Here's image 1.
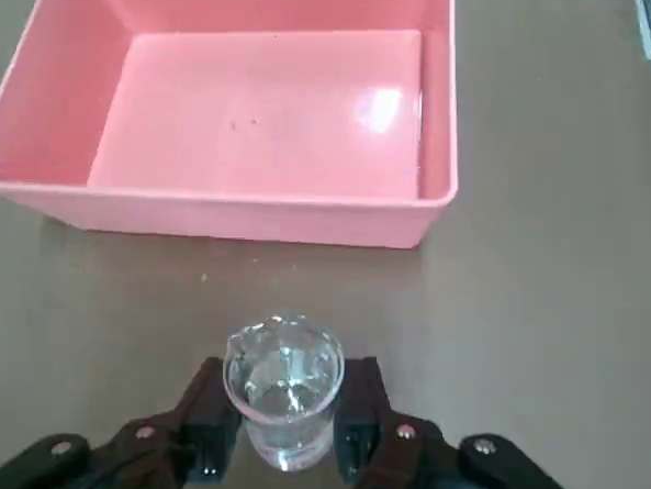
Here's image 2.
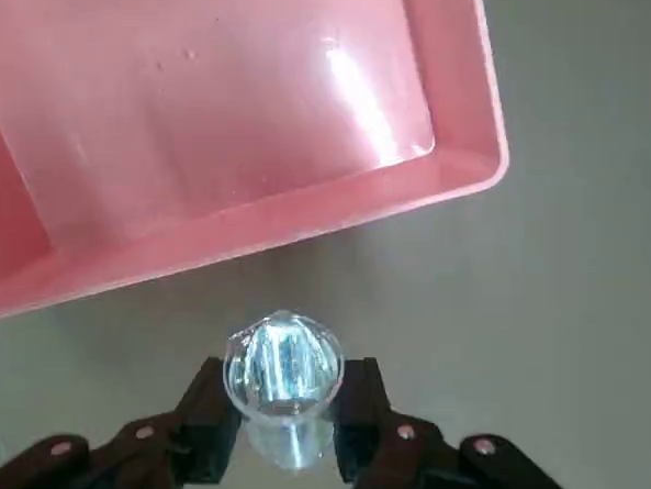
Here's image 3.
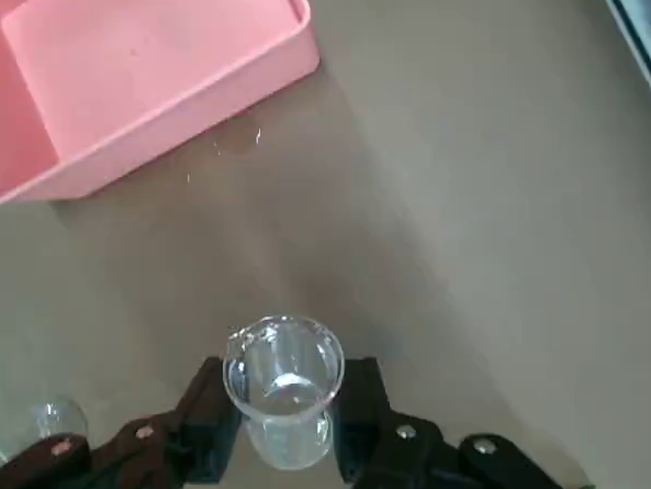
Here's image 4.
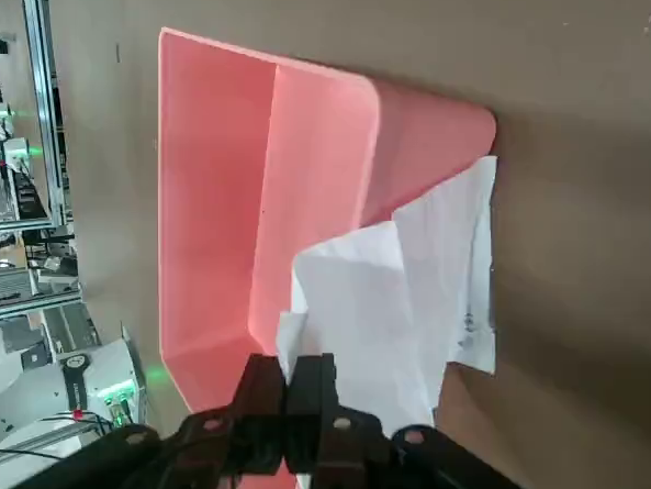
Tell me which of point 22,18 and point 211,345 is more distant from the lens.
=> Point 22,18.
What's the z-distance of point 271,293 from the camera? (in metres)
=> 0.44 metres.
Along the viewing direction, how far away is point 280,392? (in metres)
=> 0.12 metres.
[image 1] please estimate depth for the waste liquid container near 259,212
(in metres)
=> 0.27 metres.
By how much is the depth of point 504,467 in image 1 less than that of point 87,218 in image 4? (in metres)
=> 1.13 metres.
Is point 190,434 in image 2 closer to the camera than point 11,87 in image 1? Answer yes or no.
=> Yes.
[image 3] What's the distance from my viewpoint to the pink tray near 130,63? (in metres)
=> 0.44 metres.
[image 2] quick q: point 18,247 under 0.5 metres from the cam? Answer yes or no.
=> Yes.
